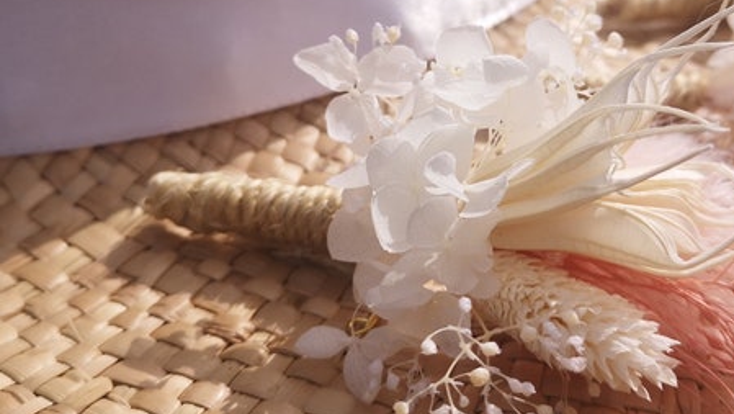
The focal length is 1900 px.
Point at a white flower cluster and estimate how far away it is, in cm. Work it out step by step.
Position in the image: (517, 208)
Opposite edges: (296, 346), (713, 130)
Size in the image = sqrt((713 - 296)^2 + (346 - 130)^2) = 470 px
Real size: about 7.6 cm
Distance from the camera = focal length * real size / size in the image = 1900 * 7.6 / 470 = 30.7 cm
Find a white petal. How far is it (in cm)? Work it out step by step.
Position in the image: (393, 215)
Opposite edges: (391, 251), (394, 184)
Size in the image = sqrt((394 - 391)^2 + (251 - 184)^2) = 67 px
Real size: about 1.1 cm
Distance from the camera = focal length * real size / size in the image = 1900 * 1.1 / 67 = 31.2 cm
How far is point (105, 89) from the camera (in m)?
0.370
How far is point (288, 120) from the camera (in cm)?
37.9
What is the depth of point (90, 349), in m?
0.333
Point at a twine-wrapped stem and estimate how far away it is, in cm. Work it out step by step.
Position in the image: (246, 207)
Opposite edges: (147, 192), (329, 220)
Size in the image = sqrt((329 - 147)^2 + (220 - 192)^2) = 184 px
Real size: about 3.3 cm
Distance from the camera = focal length * real size / size in the image = 1900 * 3.3 / 184 = 34.1 cm
